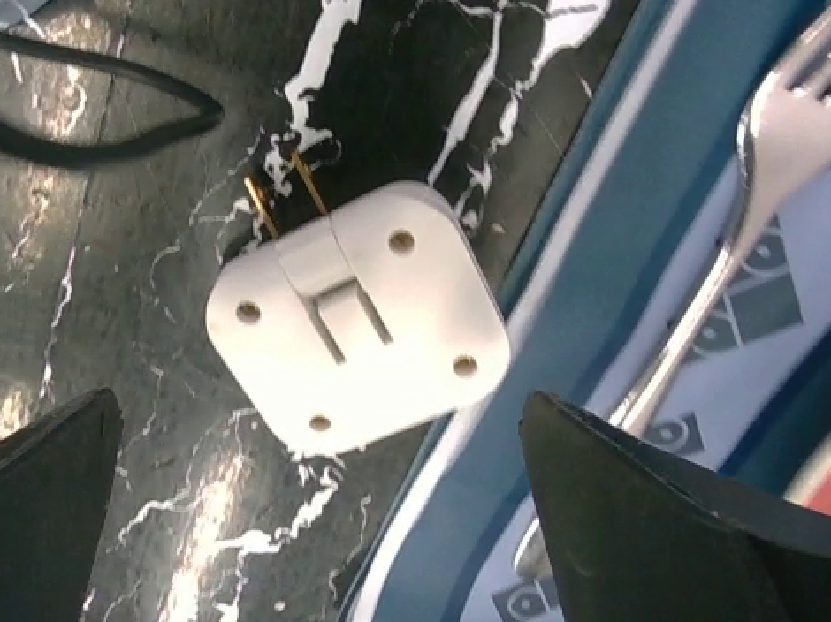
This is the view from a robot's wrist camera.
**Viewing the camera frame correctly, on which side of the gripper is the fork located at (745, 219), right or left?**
right

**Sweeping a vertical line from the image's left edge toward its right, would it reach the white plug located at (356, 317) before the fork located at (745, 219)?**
yes

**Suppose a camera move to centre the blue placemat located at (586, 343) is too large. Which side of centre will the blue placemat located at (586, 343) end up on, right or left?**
left

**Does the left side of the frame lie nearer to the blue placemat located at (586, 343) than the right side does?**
no

